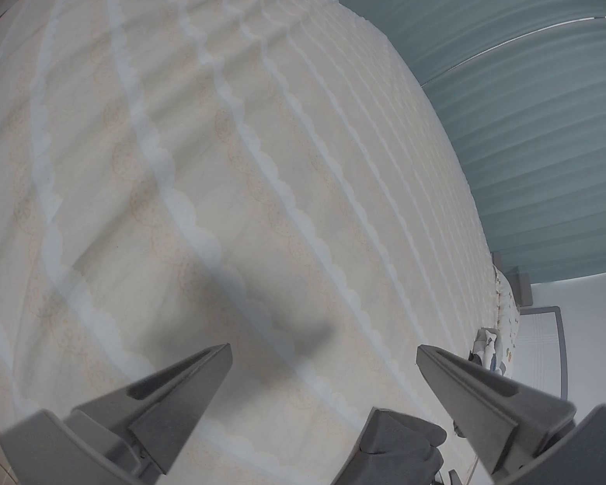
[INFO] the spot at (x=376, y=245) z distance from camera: 8.8 in
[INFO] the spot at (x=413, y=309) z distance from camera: 9.8 in
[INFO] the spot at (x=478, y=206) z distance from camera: 43.2 in
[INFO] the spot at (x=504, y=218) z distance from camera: 39.5 in
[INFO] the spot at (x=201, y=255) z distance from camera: 4.7 in
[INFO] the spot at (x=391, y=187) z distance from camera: 10.8 in
